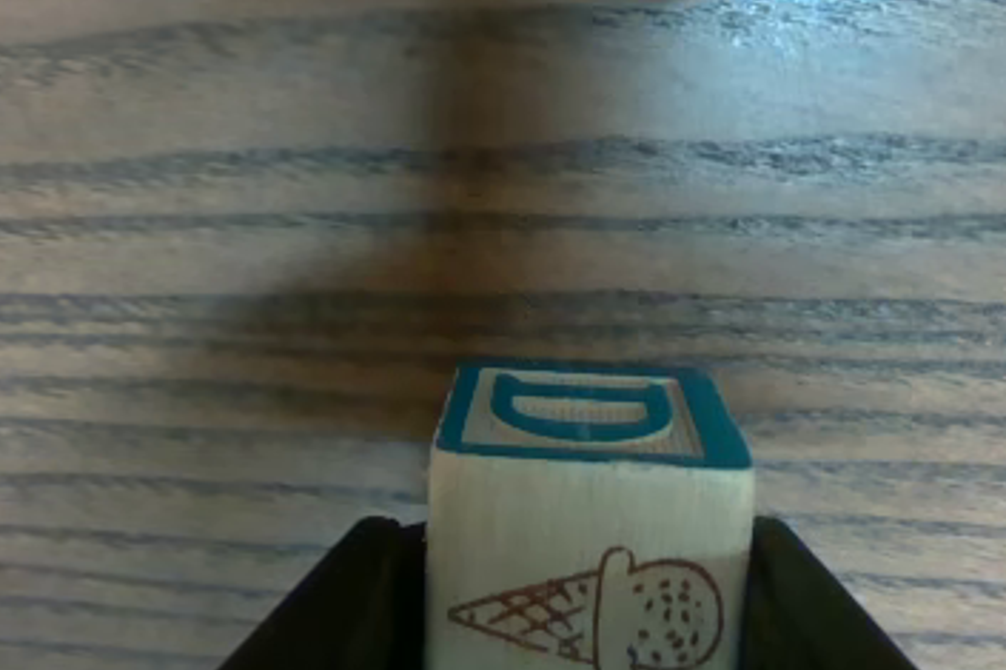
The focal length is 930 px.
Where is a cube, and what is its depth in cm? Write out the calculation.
Pixel: (588, 480)
Endpoints: (427, 553), (746, 565)
Size in pixels = sqrt((746 - 427)**2 + (565 - 553)**2) = 319 px
True size ~ 2.9 cm
Distance from the camera = focal length * true size / size in pixels = 930 * 2.9 / 319 = 8.5 cm
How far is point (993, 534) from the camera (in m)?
0.116
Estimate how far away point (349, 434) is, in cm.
11.5
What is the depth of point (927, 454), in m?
0.114
